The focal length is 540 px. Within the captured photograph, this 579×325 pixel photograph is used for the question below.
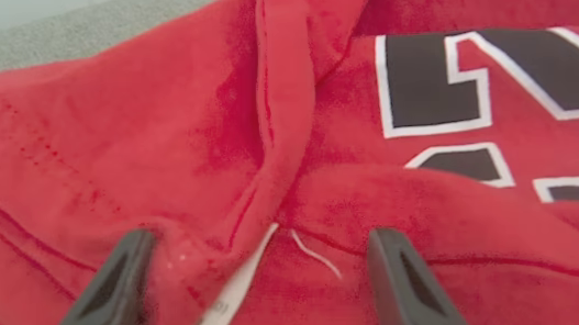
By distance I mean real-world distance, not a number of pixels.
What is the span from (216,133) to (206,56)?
25 mm

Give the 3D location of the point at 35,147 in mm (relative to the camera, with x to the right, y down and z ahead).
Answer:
(-66, -4, 135)

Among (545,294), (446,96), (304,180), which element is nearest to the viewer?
(545,294)

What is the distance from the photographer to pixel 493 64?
0.509 ft

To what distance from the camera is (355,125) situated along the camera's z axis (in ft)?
0.507

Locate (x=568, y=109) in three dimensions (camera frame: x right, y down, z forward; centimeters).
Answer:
(7.6, -1.4, 15.1)

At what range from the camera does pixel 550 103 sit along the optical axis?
152mm

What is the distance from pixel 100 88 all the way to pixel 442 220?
0.096m

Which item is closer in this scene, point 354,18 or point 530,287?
point 530,287

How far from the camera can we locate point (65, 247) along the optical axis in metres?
0.117

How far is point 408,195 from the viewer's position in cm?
12.7

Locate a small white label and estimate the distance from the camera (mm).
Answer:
(216, 317), 108 mm

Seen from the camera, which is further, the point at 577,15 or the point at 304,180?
the point at 577,15

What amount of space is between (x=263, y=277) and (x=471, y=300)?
4.5cm

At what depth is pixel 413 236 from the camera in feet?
0.394

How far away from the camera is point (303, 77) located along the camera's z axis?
0.477 feet

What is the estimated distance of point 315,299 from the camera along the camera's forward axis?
113mm
